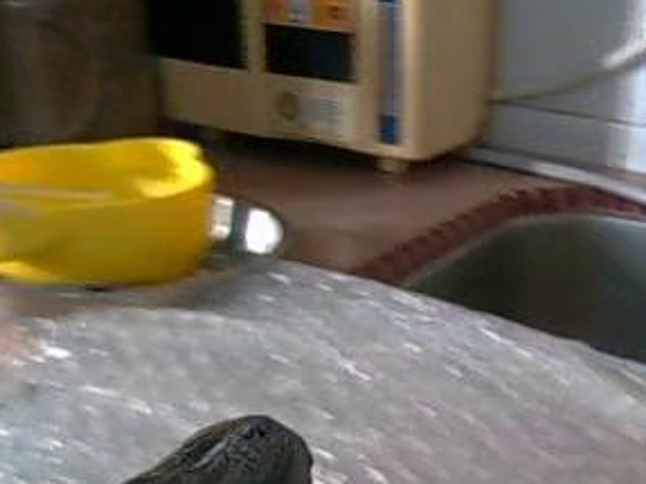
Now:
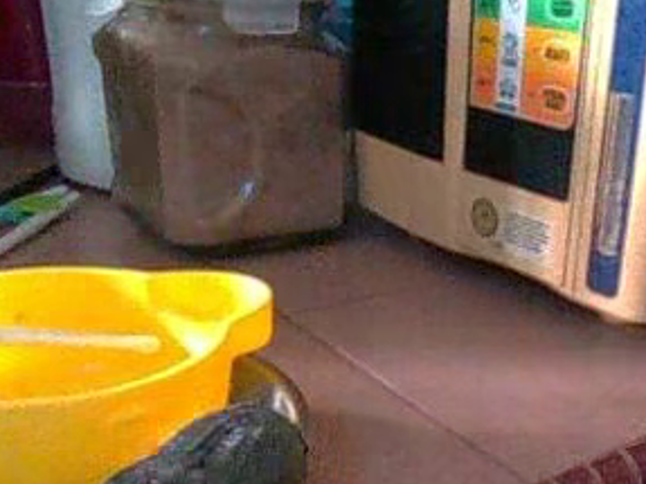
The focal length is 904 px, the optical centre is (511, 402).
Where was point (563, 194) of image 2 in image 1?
[353, 78]
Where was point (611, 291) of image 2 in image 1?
[398, 141]
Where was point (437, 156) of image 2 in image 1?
[240, 65]
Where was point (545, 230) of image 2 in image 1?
[341, 106]
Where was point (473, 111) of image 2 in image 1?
[269, 27]
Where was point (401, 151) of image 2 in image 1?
[204, 67]
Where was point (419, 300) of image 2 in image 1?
[251, 173]
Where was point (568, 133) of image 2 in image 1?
[351, 35]
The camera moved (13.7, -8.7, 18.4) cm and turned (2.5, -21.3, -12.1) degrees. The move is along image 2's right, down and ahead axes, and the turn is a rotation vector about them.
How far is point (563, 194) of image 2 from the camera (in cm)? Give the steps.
In image 1: (353, 78)
Lens distortion: small
Corrected for the turn = (353, 78) rotated by (-2.5, 21.3, 12.1) degrees = (759, 126)
Disparity in x = 759 - 563 = 196 px
Pixels from centre = 759 - 511 = 248 px
Depth = (focal length * move right - pixels from centre * move ahead) / disparity = (904 * 13.7 - 248 * 18.4) / 196 = (12384.8 - 4563.2) / 196 = 7821.6 / 196 = 39.9 cm
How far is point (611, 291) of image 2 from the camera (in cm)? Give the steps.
In image 1: (398, 141)
Lens distortion: small
Corrected for the turn = (398, 141) rotated by (-2.5, 21.3, 12.1) degrees = (792, 193)
Disparity in x = 792 - 611 = 181 px
Pixels from centre = 792 - 511 = 281 px
Depth = (focal length * move right - pixels from centre * move ahead) / disparity = (904 * 13.7 - 281 * 18.4) / 181 = (12384.8 - 5170.4) / 181 = 7214.4 / 181 = 39.9 cm
